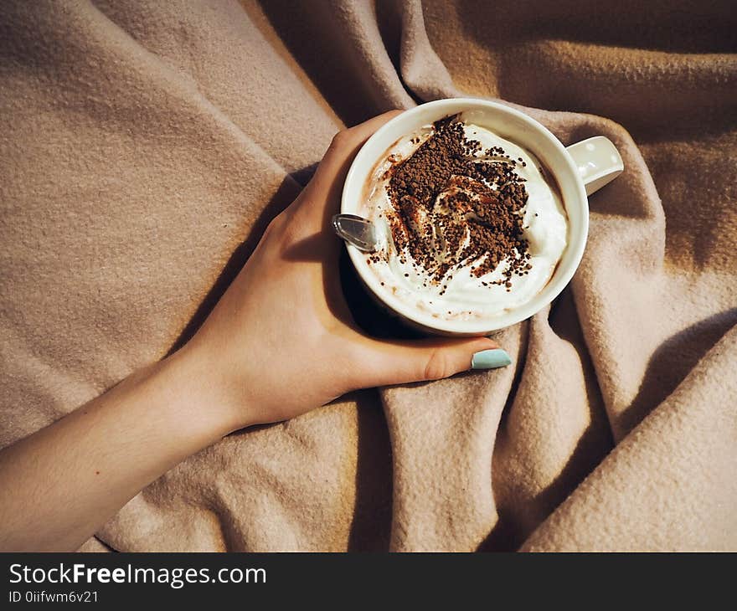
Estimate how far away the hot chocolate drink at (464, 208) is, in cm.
29.6
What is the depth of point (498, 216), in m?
0.298
